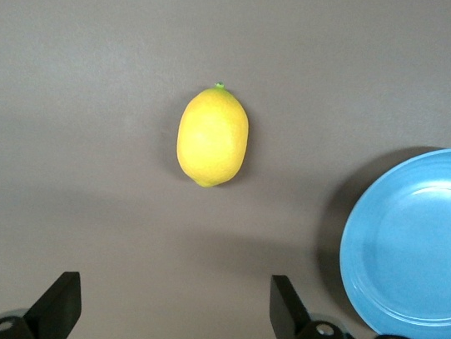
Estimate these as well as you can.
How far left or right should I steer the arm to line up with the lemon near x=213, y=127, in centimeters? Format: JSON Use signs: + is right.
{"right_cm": 2.4}

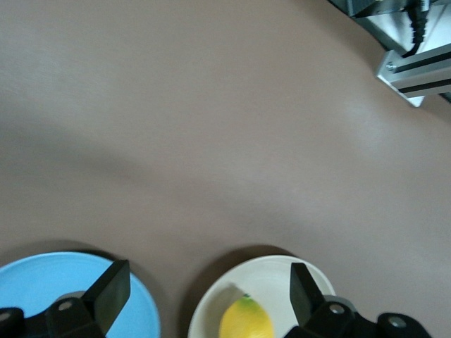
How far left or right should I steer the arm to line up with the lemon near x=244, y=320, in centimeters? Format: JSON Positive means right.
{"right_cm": 2.9}

